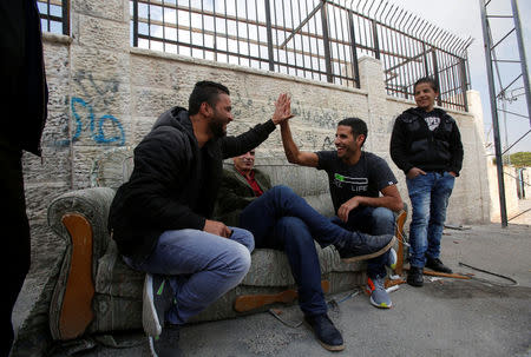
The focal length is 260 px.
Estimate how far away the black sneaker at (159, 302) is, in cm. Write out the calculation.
Opposite edges: (160, 276), (152, 337)
True span parallel to the image plane ≈ 29.6 cm
Span in pixels = √((160 - 152)² + (337 - 276)²) = 62 px
Depth = focal length · true span / span in pixels = 260 · 29.6 / 62 = 124.1 cm
